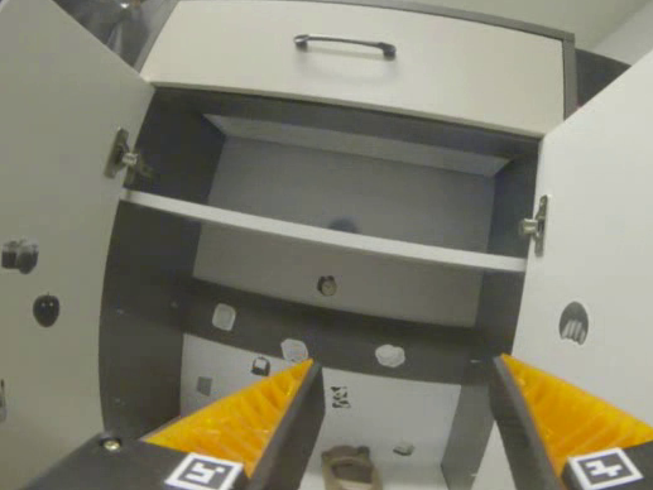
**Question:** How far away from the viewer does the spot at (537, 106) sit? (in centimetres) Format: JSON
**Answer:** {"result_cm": 37}

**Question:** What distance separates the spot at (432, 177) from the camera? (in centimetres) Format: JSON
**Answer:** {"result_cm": 67}

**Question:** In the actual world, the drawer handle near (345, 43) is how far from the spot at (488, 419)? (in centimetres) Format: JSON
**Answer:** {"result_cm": 55}

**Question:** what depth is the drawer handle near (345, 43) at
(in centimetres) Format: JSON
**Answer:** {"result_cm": 41}

